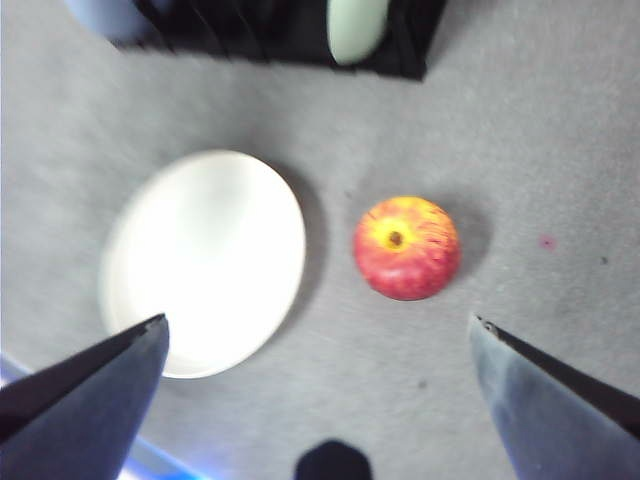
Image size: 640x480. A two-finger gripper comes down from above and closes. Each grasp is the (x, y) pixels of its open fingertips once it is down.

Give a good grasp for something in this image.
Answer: [[357, 289], [463, 215]]

